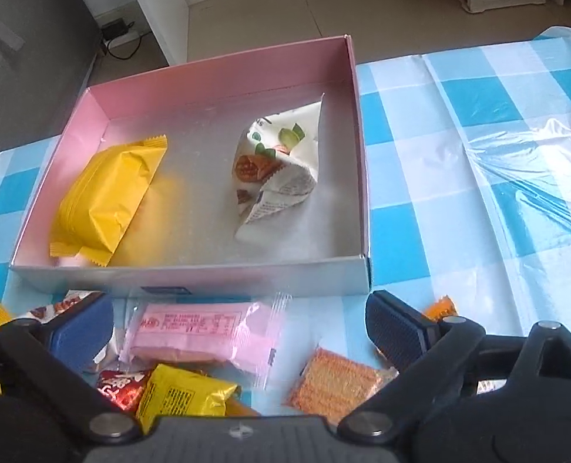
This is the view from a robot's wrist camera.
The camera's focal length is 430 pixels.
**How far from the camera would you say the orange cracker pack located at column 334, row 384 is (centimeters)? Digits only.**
21.5

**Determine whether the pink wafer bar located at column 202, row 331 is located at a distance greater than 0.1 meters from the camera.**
Yes.

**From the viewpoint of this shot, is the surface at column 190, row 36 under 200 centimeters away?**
Yes.

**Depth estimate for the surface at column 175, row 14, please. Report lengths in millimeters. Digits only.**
971

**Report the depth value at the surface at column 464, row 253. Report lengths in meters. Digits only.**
0.258

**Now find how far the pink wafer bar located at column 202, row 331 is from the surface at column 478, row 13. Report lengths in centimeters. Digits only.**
100.0

